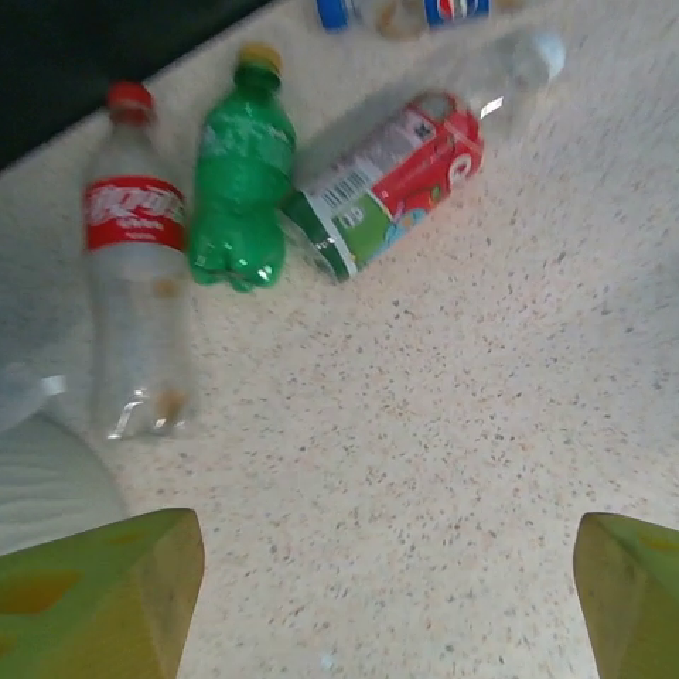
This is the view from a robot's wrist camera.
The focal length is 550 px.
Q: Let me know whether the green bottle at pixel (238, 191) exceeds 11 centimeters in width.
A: Nope.
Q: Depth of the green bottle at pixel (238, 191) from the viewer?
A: Seen from the camera, the green bottle at pixel (238, 191) lies at a depth of 32.7 centimeters.
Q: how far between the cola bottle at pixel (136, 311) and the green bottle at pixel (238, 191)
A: The real-world distance between the cola bottle at pixel (136, 311) and the green bottle at pixel (238, 191) is approximately 10.0 centimeters.
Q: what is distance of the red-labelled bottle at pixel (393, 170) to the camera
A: The red-labelled bottle at pixel (393, 170) sits 30.6 centimeters from the camera.
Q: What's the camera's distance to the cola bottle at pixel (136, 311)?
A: Along the camera's viewing axis, the cola bottle at pixel (136, 311) is 34.4 centimeters out.
